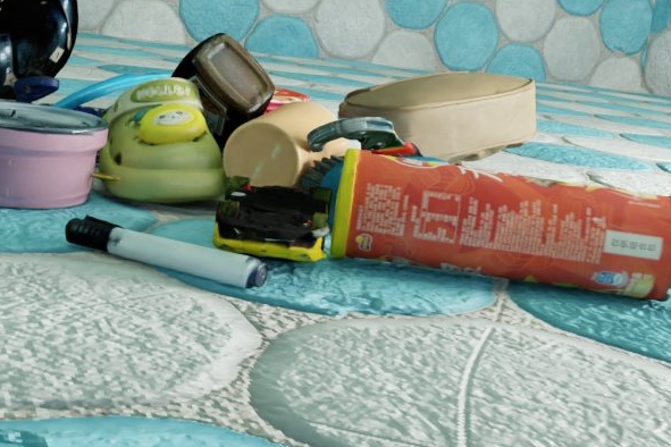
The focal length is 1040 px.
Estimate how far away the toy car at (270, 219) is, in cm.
64.6
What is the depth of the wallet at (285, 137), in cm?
98.5
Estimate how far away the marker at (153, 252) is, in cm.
59.5
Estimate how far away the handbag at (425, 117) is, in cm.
109.5
